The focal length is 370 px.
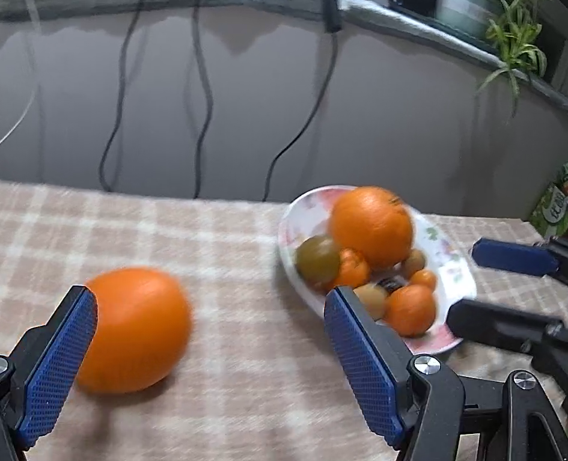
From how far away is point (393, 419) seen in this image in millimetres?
73

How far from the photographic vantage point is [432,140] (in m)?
0.576

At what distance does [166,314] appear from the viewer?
171 millimetres

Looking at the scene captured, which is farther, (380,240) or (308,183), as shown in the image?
(308,183)

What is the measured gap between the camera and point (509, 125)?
602 millimetres

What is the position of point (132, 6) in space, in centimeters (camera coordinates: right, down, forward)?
(-15.8, -24.5, 32.5)

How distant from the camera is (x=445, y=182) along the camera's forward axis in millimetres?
653

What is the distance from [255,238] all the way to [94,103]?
0.280 metres

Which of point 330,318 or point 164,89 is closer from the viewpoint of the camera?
point 330,318

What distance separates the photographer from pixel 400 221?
27.9 cm

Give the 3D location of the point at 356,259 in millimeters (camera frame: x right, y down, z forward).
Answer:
(53, 22, 264)

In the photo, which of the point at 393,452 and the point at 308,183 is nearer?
the point at 393,452

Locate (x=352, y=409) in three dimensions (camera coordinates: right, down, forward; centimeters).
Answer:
(4.8, 11.4, 21.5)

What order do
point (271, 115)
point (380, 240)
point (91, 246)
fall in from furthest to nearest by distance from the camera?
point (271, 115), point (380, 240), point (91, 246)

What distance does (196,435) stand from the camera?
175mm

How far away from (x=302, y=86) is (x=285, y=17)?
0.318 feet

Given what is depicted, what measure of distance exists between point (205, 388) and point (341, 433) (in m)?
0.087

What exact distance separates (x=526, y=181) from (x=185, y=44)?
78.9 cm

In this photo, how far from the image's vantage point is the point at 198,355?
213mm

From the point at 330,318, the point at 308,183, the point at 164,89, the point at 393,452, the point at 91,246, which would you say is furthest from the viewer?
the point at 308,183

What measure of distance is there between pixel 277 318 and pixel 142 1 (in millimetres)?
349

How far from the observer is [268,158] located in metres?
0.521

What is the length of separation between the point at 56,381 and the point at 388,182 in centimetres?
59.9
